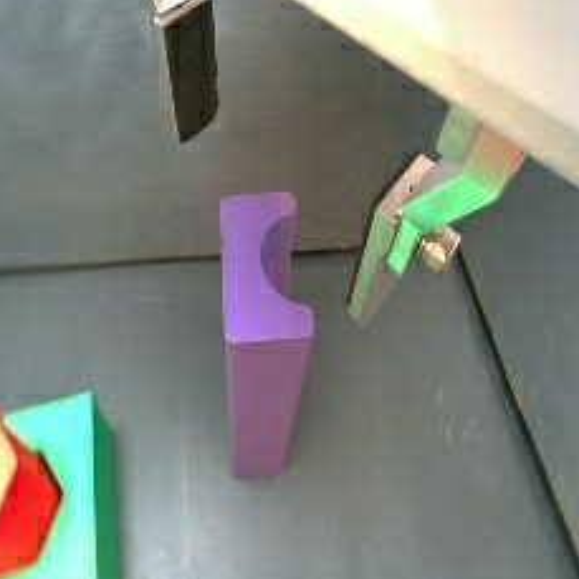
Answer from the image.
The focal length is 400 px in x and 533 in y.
How far away does the block at [269, 337] sit from the point where this was shot?
Maybe 6.0 inches.
Give me the width of the block at [269, 337], please.
Best guess: 1.3 inches.
